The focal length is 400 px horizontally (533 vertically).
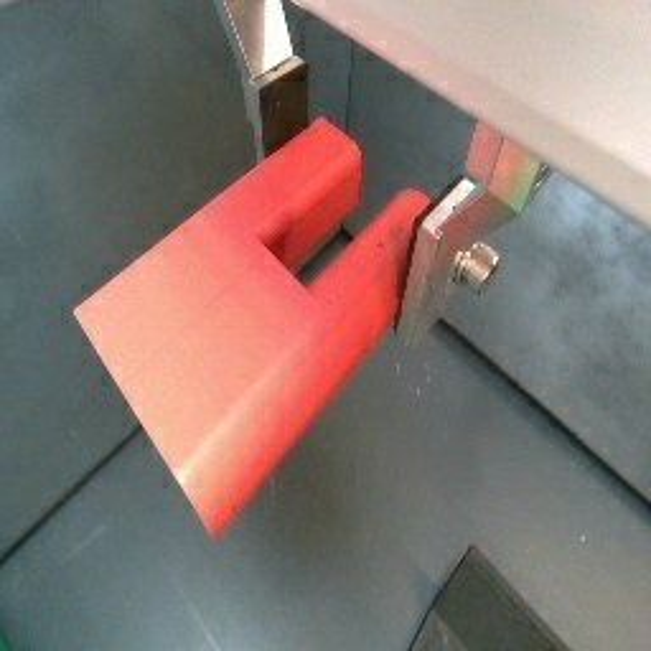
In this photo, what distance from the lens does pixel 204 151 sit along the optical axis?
0.994 ft

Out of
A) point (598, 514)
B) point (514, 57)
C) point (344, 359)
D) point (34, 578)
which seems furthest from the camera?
point (598, 514)

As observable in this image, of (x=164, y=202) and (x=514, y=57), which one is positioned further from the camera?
(x=164, y=202)

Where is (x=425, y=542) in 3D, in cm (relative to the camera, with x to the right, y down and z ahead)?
(7.3, 10.9, 26.7)

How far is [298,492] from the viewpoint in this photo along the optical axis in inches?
10.98

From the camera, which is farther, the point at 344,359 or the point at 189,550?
the point at 189,550

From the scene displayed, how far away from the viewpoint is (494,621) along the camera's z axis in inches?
8.89

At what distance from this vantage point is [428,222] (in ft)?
0.367

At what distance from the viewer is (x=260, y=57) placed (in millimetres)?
144

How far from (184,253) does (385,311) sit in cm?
6.7

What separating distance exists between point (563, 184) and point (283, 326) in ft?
0.929

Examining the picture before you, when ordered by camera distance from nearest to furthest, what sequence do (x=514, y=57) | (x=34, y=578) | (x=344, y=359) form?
(x=514, y=57) → (x=344, y=359) → (x=34, y=578)

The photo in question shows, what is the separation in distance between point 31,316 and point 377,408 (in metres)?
0.240

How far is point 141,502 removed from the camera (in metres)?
0.270

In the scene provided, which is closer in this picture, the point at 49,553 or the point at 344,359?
the point at 344,359

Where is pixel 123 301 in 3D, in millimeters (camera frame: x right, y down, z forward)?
(-58, -6, 118)

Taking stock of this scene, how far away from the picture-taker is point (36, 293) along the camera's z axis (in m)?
0.247

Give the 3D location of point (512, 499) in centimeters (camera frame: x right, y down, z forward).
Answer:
(13.9, 9.2, 28.3)

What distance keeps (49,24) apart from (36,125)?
0.160ft

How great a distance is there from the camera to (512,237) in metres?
0.317

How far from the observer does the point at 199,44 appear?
0.297 meters

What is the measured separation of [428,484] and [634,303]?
0.176 metres

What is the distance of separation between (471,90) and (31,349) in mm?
277
